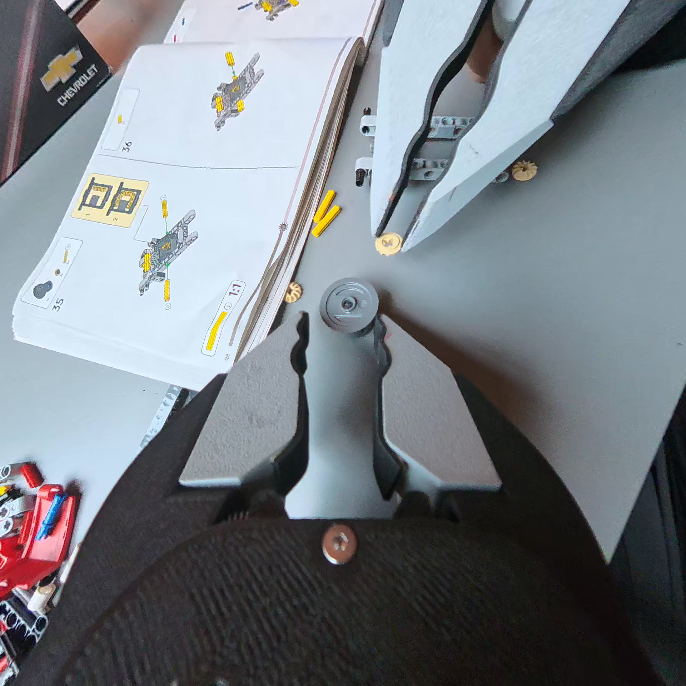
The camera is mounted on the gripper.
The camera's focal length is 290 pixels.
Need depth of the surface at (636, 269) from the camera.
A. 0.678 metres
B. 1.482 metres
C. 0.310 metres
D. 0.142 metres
D
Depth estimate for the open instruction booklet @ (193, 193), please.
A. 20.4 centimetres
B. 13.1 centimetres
A
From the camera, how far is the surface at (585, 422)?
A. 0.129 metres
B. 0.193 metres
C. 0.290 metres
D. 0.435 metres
A
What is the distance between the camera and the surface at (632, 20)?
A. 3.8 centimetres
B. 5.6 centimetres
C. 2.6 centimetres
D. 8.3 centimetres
D
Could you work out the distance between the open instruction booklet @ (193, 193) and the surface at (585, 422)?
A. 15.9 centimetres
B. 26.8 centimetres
B
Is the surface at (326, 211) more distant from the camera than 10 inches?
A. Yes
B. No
B
